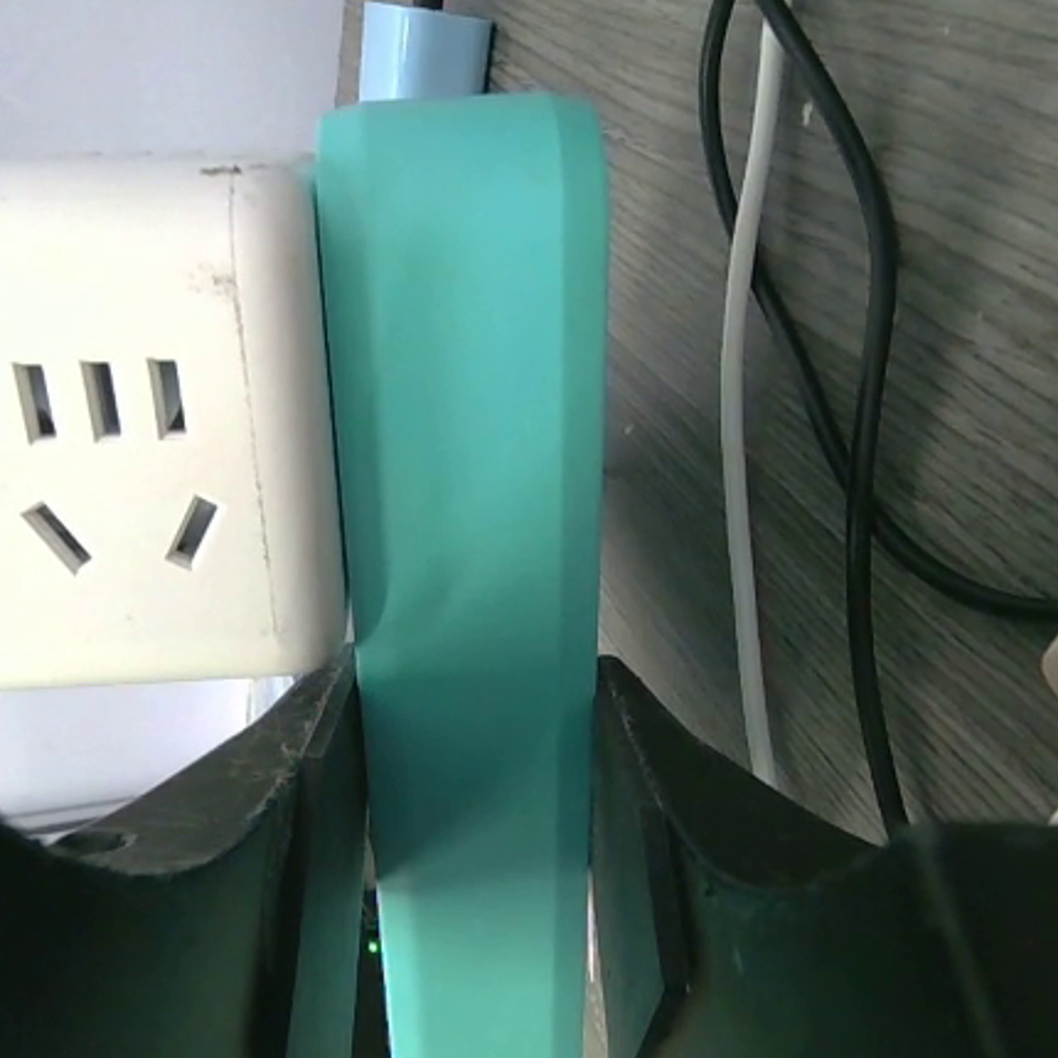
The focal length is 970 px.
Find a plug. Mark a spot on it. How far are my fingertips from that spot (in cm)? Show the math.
Where the fingertips would meet: pixel (485, 674), depth ≈ 14.9 cm
Plug: pixel (33, 392), depth ≈ 9.7 cm
Forward = object depth - fingertip depth = 9.7 - 14.9 = -5.2 cm
Right of the fingertips ≈ -4.5 cm
Down from the fingertips ≈ -3.5 cm
Distance = √(forward² + right² + down²) = √((-5.2)² + (-4.5)² + (-3.5)²) = 7.7 cm
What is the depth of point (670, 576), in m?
0.196
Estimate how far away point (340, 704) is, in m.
0.117
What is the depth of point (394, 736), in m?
0.120
